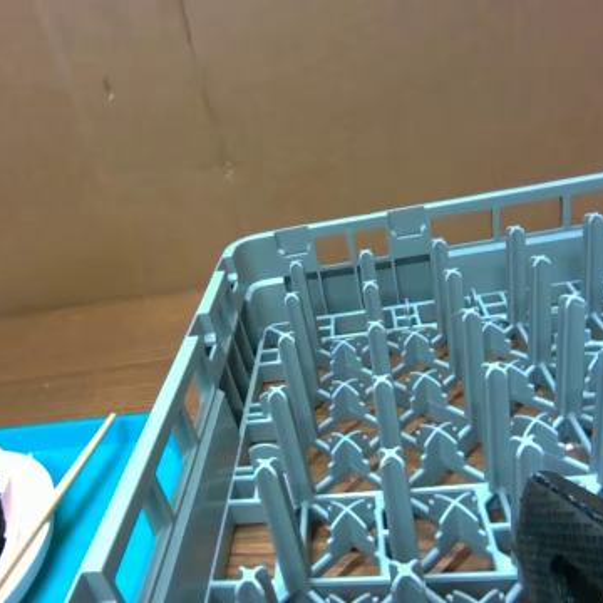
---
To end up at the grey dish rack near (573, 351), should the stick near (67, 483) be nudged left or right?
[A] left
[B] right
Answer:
[B] right
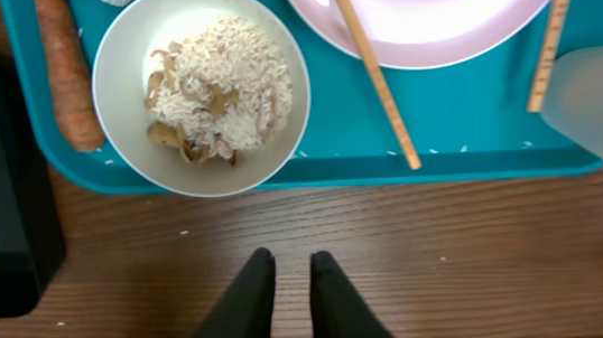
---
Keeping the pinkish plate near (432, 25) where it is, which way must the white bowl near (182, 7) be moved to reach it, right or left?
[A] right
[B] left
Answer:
[A] right
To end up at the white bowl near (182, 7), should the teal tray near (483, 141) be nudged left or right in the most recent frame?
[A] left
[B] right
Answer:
[A] left
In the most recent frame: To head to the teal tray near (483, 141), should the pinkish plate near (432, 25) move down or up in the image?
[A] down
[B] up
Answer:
[A] down
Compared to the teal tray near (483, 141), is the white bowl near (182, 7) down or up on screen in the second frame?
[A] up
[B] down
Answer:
[A] up
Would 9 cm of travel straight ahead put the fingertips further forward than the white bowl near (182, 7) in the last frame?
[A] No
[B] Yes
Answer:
[A] No
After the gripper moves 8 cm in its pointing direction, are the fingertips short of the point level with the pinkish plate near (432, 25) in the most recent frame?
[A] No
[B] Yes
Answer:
[B] Yes
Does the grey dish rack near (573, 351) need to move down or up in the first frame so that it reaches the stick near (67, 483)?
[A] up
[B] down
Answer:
[B] down
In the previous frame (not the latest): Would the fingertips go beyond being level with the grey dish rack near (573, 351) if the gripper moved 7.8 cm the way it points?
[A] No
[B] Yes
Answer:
[A] No
